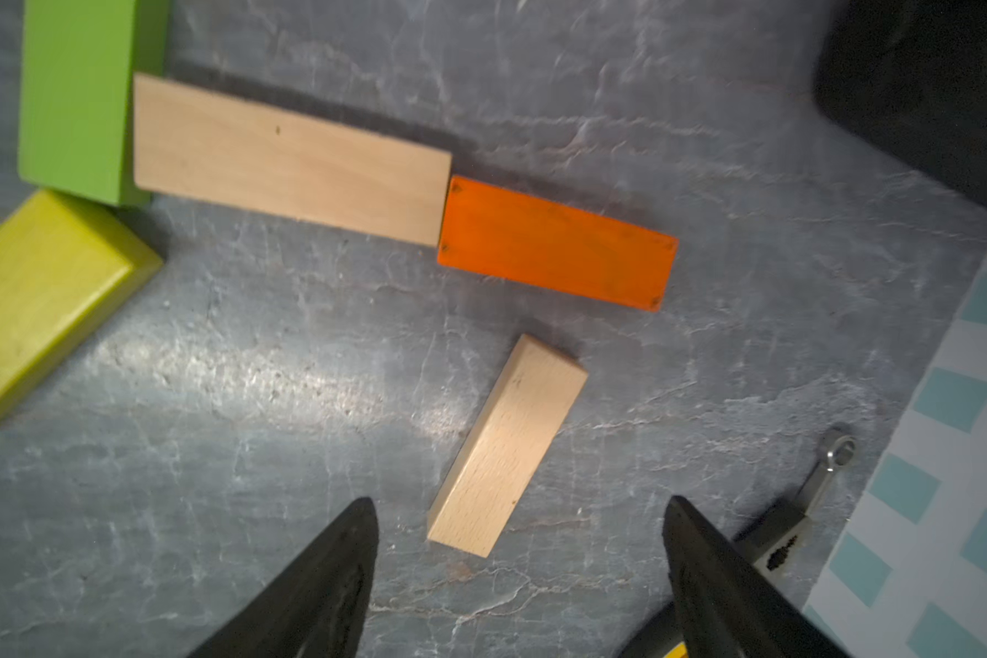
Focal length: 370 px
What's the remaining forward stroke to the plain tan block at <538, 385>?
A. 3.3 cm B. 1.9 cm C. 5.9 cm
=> C
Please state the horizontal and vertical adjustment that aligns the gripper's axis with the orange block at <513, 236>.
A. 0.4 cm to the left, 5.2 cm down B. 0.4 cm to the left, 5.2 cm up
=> B
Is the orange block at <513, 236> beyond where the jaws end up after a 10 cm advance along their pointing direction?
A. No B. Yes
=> A
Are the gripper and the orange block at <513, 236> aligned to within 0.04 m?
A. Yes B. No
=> B
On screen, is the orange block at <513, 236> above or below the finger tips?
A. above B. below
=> A
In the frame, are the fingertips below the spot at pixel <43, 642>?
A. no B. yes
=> A
